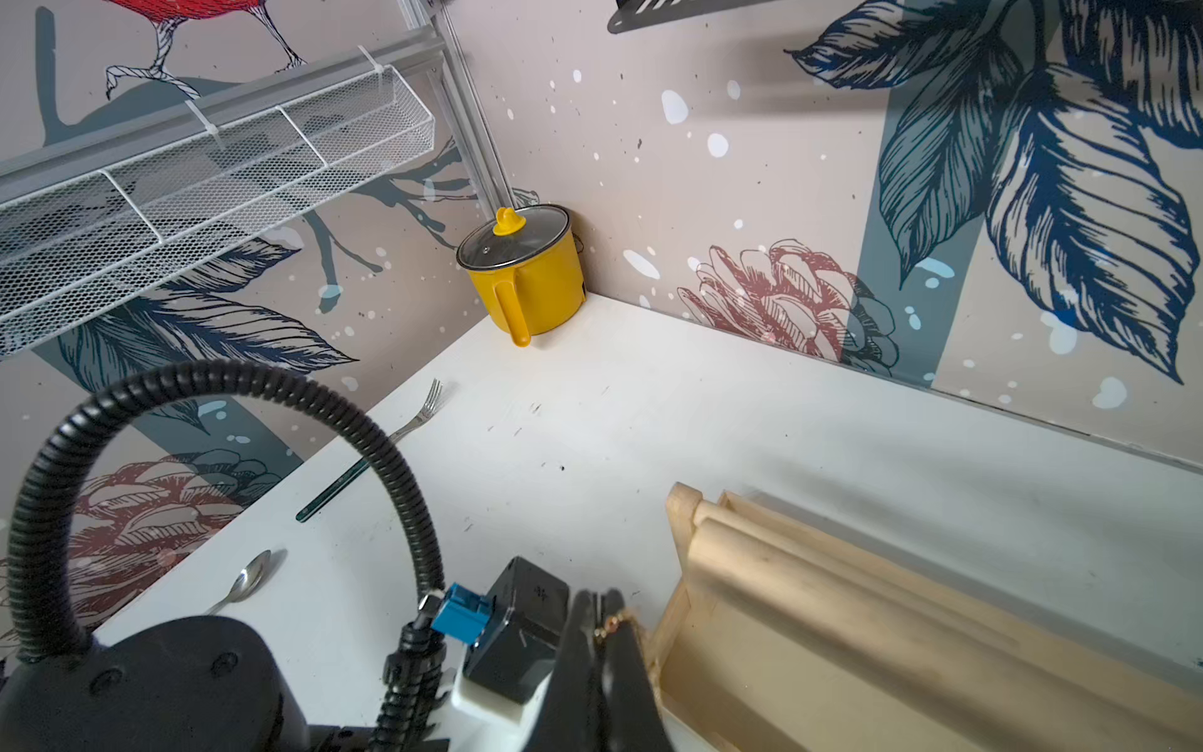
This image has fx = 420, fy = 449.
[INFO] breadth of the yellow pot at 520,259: 149 mm.
